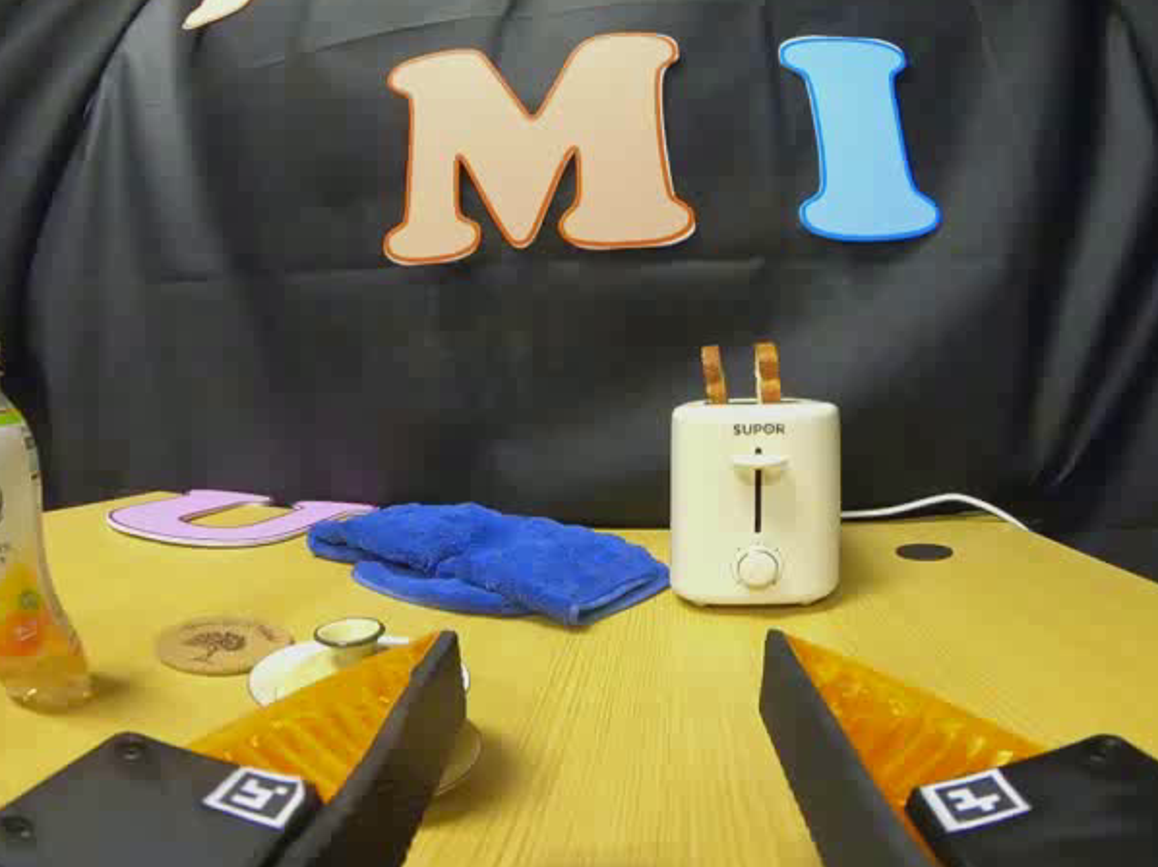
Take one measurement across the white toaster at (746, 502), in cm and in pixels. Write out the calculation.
Actual span ≈ 13.0 cm
Endpoints: (670, 502), (839, 502)
Apparent span = 839 - 670 = 169 px
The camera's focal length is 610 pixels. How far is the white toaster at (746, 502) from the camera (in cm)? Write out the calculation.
Depth = focal length · actual span / apparent span = 610 · 13.0 / 169 = 46.9 cm
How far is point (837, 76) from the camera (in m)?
0.682
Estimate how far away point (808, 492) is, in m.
0.438
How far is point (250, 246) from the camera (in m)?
0.817
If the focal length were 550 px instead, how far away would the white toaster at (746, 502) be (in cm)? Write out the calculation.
Depth = focal length · actual span / apparent span = 550 · 13.0 / 169 = 42.3 cm
